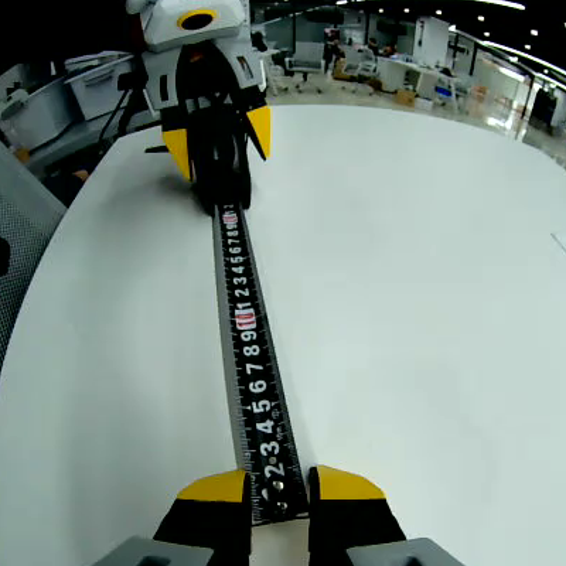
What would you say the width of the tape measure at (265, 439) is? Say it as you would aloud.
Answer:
Twenty-six millimetres
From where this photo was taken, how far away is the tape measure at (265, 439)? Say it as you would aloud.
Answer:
One hundred twenty-four millimetres
